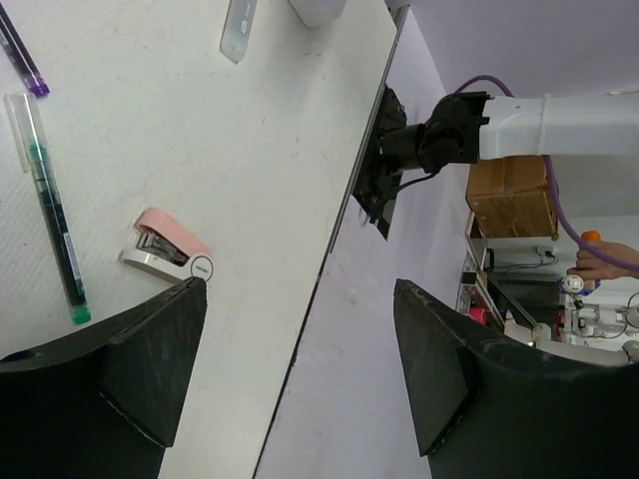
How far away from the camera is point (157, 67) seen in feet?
0.975

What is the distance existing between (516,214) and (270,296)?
0.737 meters

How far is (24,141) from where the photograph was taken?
0.744 ft

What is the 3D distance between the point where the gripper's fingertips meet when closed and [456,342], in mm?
75

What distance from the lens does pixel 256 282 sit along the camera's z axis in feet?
1.242

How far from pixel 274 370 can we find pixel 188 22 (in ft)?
1.072

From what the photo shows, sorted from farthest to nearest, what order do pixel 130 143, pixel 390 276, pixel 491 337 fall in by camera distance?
pixel 390 276, pixel 130 143, pixel 491 337

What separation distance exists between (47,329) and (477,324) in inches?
9.82

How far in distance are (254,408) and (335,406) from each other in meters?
0.145

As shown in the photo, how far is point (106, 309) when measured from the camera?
266 millimetres

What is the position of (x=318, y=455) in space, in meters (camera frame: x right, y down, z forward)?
(0.007, 0.246, 0.452)

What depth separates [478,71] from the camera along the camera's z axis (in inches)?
29.42

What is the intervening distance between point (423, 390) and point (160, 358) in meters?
0.073

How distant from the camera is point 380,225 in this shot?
583mm

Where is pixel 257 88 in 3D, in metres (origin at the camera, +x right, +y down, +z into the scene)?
(-0.054, -0.152, 0.382)

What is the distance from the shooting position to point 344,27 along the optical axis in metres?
0.510

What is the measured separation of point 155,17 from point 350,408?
0.476m

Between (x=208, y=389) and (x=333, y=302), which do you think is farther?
(x=333, y=302)

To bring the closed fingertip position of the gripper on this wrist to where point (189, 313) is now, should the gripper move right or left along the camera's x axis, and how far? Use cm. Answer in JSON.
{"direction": "left", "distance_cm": 3.6}

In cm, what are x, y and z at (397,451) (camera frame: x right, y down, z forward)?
(13.8, 33.4, 62.5)

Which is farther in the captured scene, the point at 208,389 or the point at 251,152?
the point at 251,152

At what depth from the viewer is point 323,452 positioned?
462mm

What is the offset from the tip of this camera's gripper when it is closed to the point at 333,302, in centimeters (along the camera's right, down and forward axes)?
(3.2, 5.6, 33.2)

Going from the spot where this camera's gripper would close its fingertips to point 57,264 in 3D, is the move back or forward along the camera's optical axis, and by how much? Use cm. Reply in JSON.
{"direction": "forward", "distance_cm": 9.2}

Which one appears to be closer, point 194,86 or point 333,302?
point 194,86

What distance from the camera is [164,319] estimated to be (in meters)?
0.109

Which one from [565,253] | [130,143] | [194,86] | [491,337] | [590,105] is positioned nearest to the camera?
[491,337]
